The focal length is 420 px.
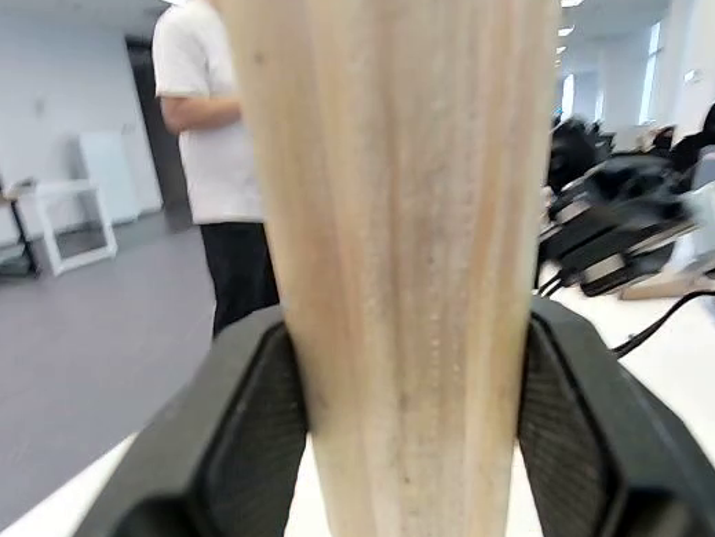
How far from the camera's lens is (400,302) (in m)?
0.065

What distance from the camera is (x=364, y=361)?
7.0cm

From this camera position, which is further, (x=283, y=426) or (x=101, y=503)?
(x=283, y=426)

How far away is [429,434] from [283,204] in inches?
1.90

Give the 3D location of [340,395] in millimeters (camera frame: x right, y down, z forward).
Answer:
(-3, 23, 75)

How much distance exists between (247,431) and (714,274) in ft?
1.210

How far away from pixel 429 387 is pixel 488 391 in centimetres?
1.2

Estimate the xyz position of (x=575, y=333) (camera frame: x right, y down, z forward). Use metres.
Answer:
(0.037, 0.011, 0.068)

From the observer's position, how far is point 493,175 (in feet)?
0.200

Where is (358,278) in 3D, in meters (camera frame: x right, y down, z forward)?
(0.000, 0.002, 0.065)

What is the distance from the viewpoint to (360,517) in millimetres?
87

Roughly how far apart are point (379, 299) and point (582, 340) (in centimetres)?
3.4

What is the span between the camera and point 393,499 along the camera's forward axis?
0.082 metres

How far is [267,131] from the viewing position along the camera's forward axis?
0.212 ft

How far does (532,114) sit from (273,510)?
73 mm

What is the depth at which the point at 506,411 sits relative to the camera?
0.077 m

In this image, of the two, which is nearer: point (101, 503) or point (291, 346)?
point (101, 503)

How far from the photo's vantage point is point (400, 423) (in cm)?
7.4

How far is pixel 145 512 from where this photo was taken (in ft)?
0.159

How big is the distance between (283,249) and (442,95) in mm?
34
